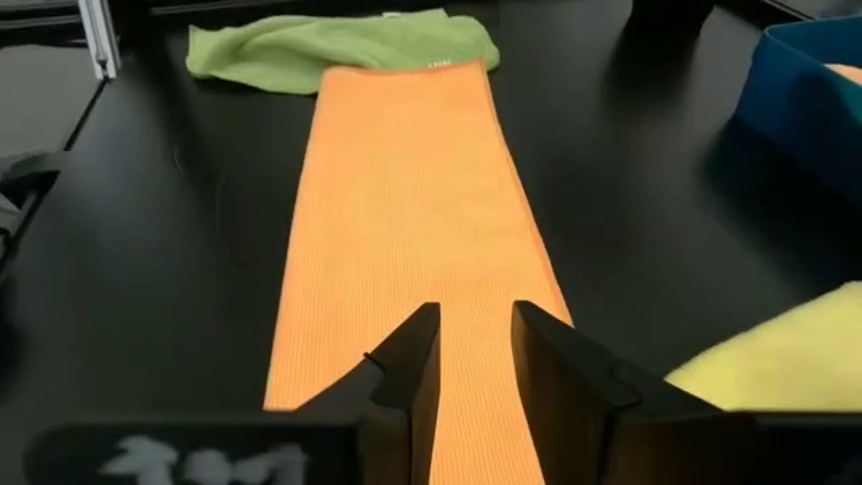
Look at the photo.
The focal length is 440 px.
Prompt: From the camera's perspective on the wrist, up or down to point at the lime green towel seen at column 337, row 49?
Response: up

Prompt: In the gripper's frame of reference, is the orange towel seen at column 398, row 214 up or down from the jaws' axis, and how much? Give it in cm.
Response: 2.9 cm down

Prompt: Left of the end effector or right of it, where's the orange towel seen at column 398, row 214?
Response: left

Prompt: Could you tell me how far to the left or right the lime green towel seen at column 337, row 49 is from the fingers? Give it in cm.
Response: 10.0 cm left

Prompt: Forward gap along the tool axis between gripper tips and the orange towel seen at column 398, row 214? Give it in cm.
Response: ~18.6 cm

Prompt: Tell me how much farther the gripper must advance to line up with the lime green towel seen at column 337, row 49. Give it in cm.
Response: ~35.1 cm

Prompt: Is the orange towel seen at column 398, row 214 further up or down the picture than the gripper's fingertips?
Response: up

